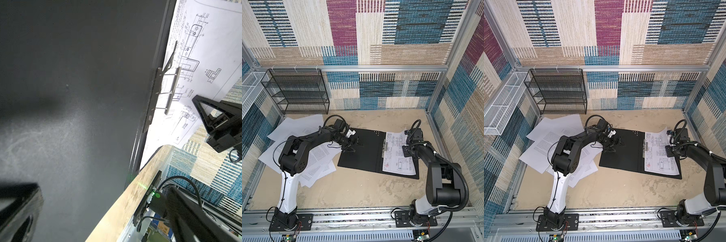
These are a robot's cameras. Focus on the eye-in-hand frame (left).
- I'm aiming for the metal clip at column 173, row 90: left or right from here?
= right
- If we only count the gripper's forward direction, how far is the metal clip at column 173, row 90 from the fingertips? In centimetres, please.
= 18
